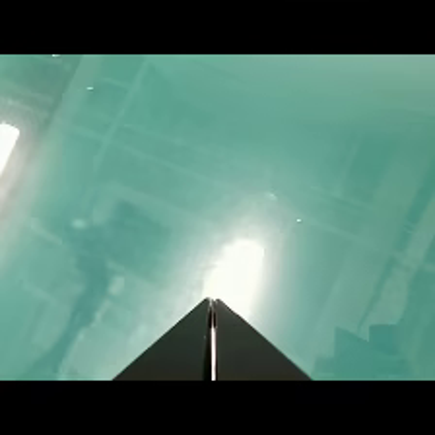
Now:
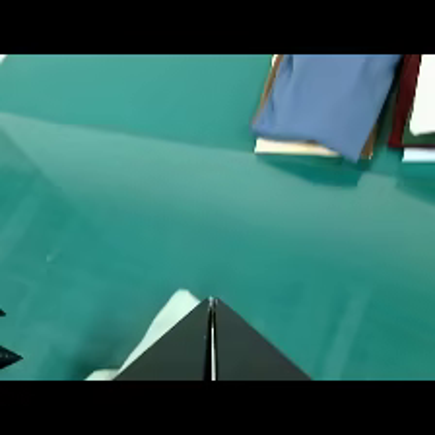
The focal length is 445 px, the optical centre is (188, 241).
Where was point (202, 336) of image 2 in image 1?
on the gripper
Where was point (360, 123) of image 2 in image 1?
out of view
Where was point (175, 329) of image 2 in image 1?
on the gripper
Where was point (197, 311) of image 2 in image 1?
on the gripper
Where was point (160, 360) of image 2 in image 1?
on the gripper
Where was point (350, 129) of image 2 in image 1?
out of view
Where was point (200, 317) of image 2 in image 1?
on the gripper
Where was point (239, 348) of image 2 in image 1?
on the gripper
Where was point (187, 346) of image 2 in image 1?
on the gripper
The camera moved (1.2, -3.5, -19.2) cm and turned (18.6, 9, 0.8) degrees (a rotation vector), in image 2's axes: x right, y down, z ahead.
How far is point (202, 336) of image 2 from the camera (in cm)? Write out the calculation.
In image 1: it moves with the camera, so can't triangulate
Depth ≈ 13.2 cm
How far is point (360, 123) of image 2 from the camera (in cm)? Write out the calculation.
In image 1: out of view, so can't triangulate
Depth ≈ 56.8 cm
